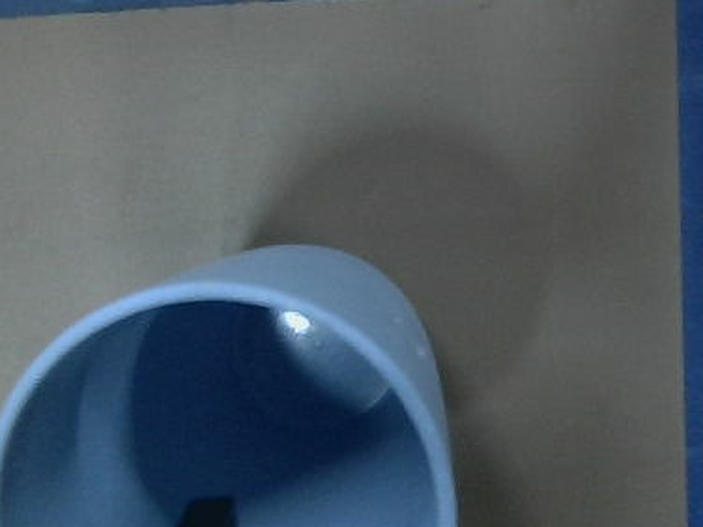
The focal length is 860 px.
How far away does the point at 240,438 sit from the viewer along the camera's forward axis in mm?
232

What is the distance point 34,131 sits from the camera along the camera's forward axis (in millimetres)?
247

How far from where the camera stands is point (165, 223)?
9.72 inches

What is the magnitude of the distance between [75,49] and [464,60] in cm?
10.6

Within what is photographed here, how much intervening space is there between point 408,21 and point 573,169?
0.196 feet

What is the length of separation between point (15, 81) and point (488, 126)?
130 millimetres

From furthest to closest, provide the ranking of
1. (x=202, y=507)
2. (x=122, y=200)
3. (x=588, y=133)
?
1. (x=122, y=200)
2. (x=588, y=133)
3. (x=202, y=507)

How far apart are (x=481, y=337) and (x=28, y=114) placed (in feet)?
0.457

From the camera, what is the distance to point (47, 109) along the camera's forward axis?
245 mm

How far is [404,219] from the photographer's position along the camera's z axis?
237 millimetres

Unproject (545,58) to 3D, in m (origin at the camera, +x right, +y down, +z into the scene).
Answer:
(0.051, -0.055, 0.224)

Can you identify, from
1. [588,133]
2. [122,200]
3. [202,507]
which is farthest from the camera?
[122,200]

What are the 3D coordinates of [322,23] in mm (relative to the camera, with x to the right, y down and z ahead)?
(-8, -65, 230)

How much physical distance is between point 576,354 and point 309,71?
0.107 metres

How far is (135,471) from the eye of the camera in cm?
19.6

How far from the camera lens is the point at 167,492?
20.3 centimetres

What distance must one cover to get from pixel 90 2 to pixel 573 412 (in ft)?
0.571

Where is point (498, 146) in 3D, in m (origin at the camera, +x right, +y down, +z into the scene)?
(0.040, -0.032, 0.230)

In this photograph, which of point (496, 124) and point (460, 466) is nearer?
point (496, 124)

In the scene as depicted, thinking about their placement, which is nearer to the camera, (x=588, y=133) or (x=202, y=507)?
(x=202, y=507)

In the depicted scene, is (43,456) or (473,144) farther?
(473,144)

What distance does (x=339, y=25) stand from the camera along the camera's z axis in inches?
9.03

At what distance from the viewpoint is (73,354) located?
15.7cm
